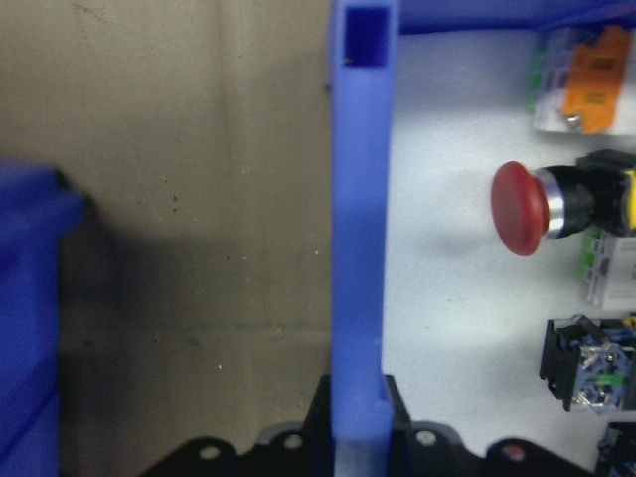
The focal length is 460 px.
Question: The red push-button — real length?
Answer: Approximately 45 millimeters

